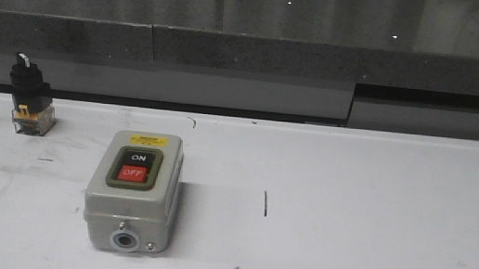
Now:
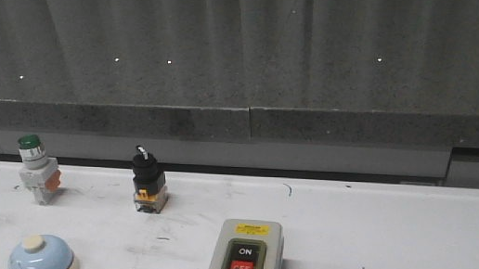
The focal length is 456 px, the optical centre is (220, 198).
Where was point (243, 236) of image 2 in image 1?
[137, 145]
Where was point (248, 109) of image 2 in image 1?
[151, 26]
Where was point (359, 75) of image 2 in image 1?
[269, 11]
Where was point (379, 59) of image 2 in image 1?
[289, 3]
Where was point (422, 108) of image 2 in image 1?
[329, 40]
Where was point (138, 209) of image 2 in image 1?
[18, 130]
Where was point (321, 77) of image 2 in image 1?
[231, 9]
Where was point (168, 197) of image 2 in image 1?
[56, 121]
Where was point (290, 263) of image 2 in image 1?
[188, 187]
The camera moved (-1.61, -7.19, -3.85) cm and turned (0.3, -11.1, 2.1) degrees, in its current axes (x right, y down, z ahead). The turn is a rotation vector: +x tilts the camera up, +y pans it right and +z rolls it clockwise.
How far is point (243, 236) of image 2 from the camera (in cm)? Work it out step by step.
In image 1: (137, 145)
Lens distortion: small
Corrected for the turn = (137, 145) rotated by (-0.3, 11.1, -2.1) degrees = (224, 150)
Shift in y = 150 - 236 = -86 px
Pixels from centre = 150 - 198 = -48 px
Depth = (focal length * move down - pixels from centre * move ahead) / shift = (456 * (-7.19) - (-48) * (-3.85)) / (-86) = (-3278.64 - 184.8) / (-86) = -3463.44 / (-86) = 40.3 cm
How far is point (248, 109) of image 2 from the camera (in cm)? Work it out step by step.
In image 1: (151, 26)
Lens distortion: small
Corrected for the turn = (151, 26) rotated by (-0.3, 11.1, -2.1) degrees = (234, 32)
Shift in y = 32 - 109 = -77 px
Pixels from centre = 32 - 198 = -166 px
Depth = (focal length * move down - pixels from centre * move ahead) / shift = (456 * (-7.19) - (-166) * (-3.85)) / (-77) = (-3278.64 - 639.1) / (-77) = -3917.74 / (-77) = 50.9 cm
